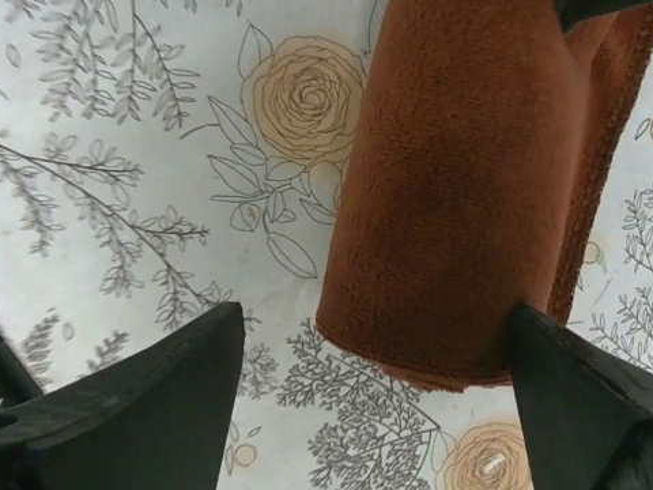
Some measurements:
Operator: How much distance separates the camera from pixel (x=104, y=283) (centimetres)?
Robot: 18.2 centimeters
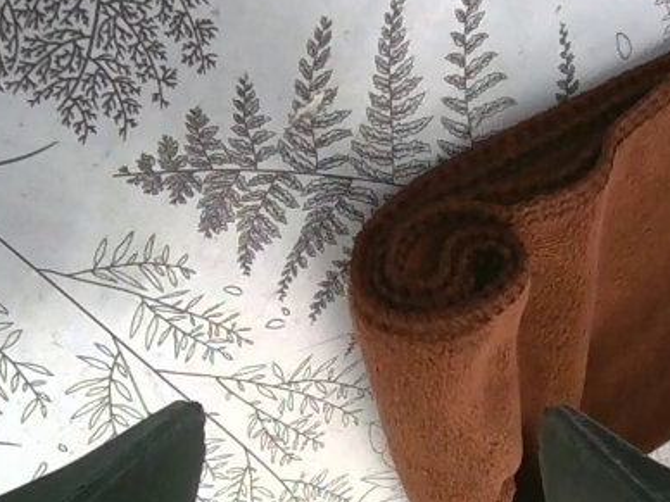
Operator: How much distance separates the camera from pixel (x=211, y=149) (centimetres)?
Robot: 16.5 centimeters
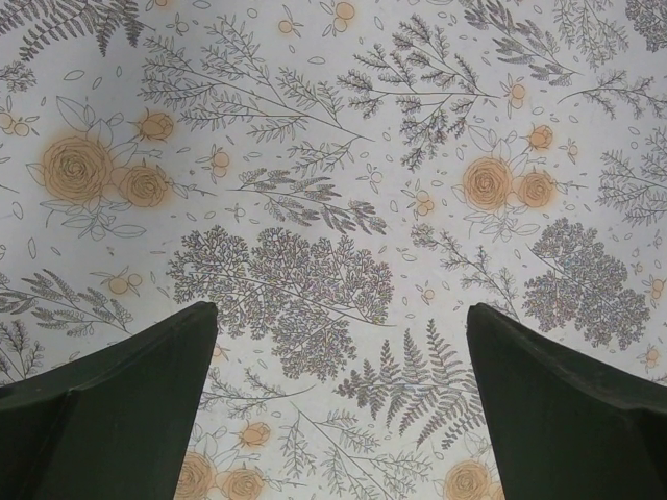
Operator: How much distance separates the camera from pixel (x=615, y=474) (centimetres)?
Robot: 6.6 centimeters
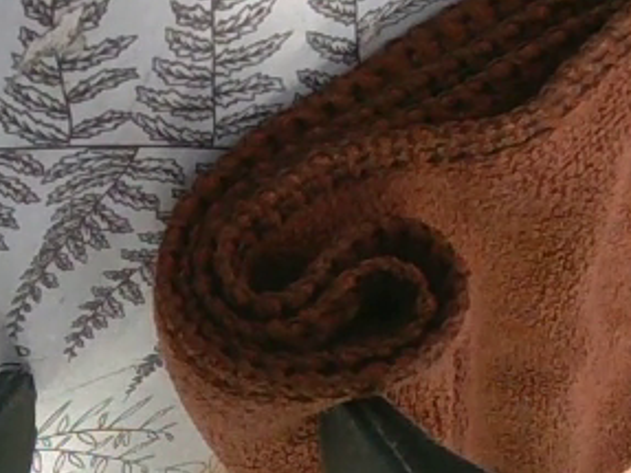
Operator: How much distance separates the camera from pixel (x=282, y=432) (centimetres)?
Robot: 15.0 centimeters
